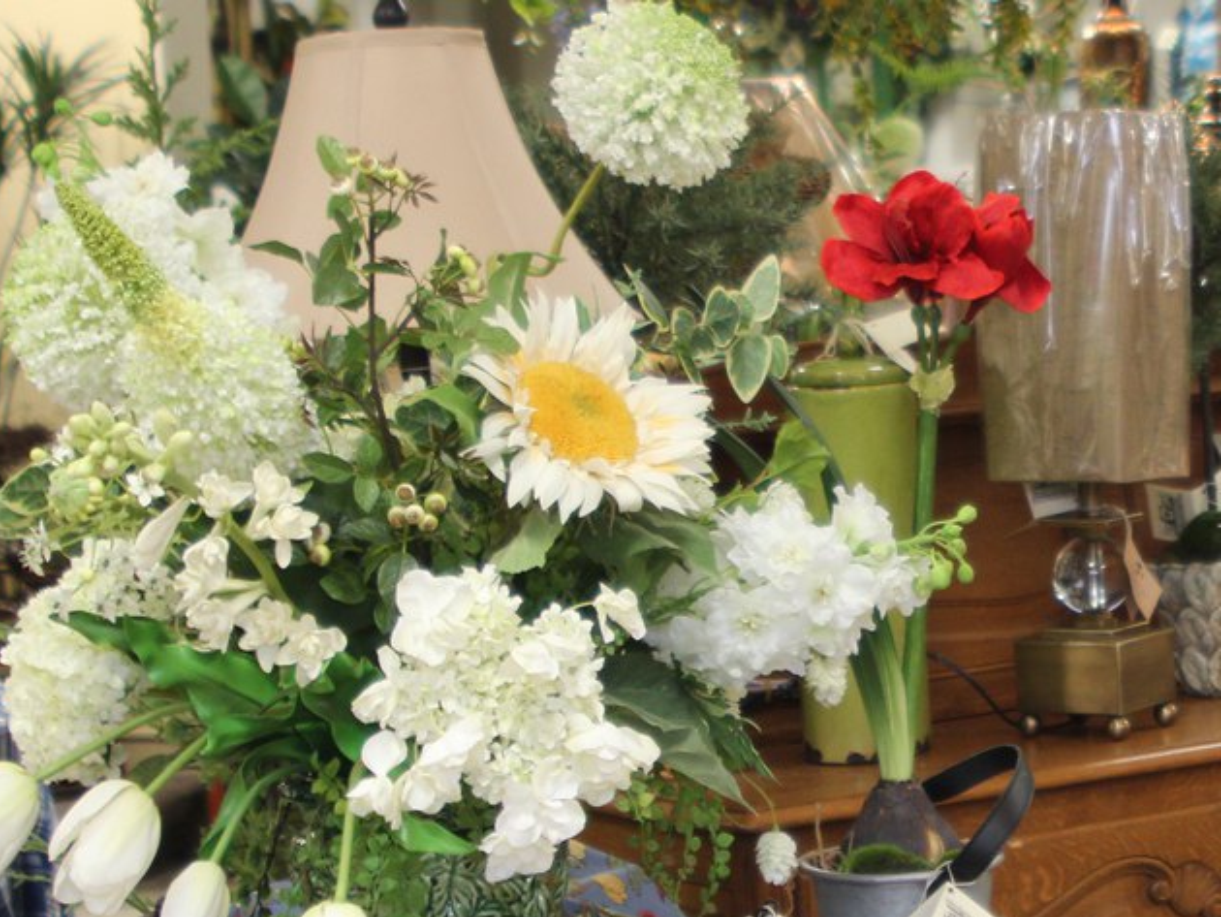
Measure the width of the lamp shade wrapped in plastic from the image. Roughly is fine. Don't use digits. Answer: Twenty centimetres.
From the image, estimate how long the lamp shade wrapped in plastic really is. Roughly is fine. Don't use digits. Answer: Thirty-eight centimetres.
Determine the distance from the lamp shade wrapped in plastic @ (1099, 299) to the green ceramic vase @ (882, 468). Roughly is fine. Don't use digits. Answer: Thirty-three centimetres.
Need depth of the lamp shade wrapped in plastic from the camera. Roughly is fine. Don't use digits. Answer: Three hundred six centimetres.
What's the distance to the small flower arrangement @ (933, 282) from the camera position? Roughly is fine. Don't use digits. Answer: Two hundred forty-four centimetres.
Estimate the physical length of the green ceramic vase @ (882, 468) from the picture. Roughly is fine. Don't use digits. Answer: Forty centimetres.
